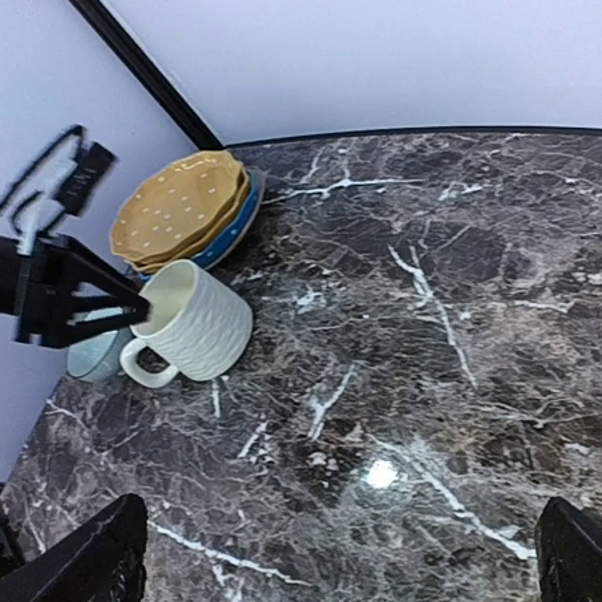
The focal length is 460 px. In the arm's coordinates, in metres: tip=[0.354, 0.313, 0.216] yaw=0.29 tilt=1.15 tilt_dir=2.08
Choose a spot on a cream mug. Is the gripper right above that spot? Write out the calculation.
Cream mug: at (198, 327)
Where the gripper would land: (487, 564)
Gap right in the image ≈ -0.215 m
Gap up in the image ≈ 0.206 m
Image right, in the arm's axes = (cos(yaw), sin(yaw)) = (cos(0.29), sin(0.29)) = (0.958, 0.286)
Image up, in the arm's axes = (-sin(yaw), cos(yaw)) = (-0.286, 0.958)
Move = gap right * image right + gap up * image up = -0.215 * (0.958, 0.286) + 0.206 * (-0.286, 0.958) = (-0.265, 0.136) m
New position = tip + move = (0.354, 0.313) + (-0.265, 0.136) = (0.089, 0.449) m
Distance to move = sqrt((-0.265)^2 + 0.136^2) = 0.298 m
Lined up (within 0.02 m)? 0.298 >= 0.02, so no
